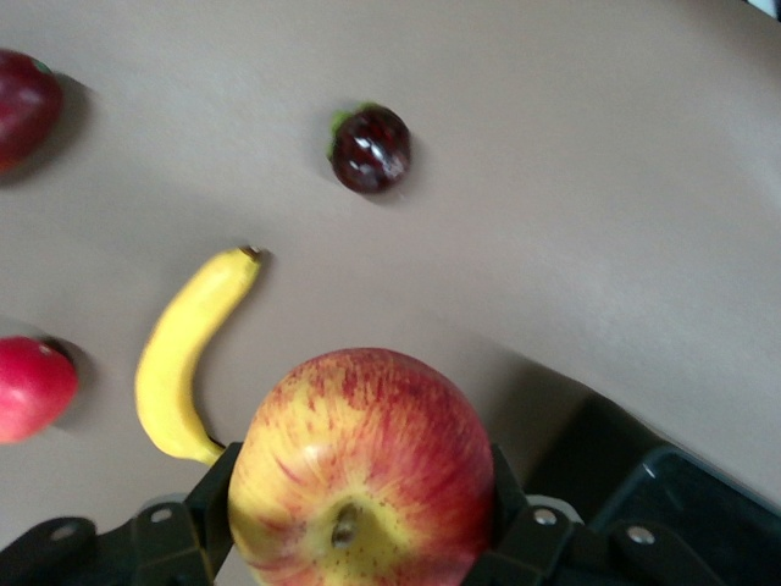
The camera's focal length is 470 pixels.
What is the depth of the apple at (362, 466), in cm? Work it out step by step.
True size ≈ 6.6 cm
Opposite edges: (234, 466), (492, 466)
Apparent size = 492 - 234 = 258 px
Depth = focal length · true size / apparent size = 470 · 6.6 / 258 = 12.0 cm
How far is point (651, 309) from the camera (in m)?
0.39
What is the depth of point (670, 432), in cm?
41.1
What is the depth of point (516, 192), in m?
0.38
